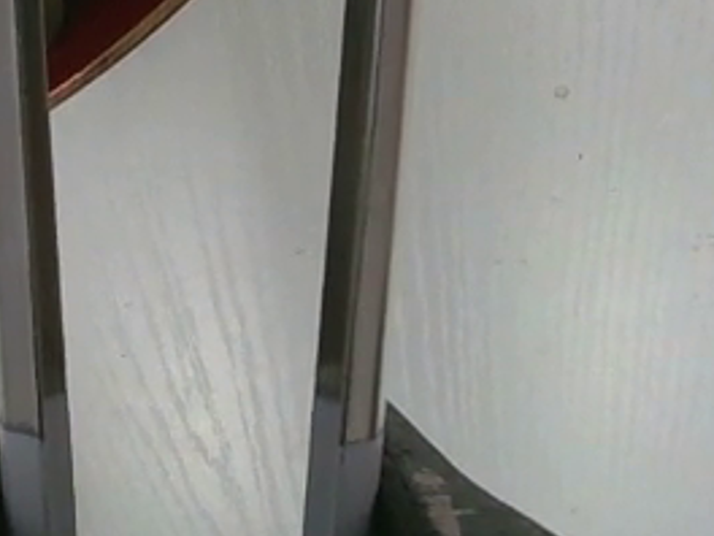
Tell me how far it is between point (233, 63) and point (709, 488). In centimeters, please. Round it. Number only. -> 17
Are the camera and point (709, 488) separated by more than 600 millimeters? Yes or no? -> No
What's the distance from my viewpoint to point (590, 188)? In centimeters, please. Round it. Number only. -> 23
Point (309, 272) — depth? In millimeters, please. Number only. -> 236
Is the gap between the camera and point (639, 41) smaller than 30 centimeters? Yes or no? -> Yes
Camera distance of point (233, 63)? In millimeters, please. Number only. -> 202
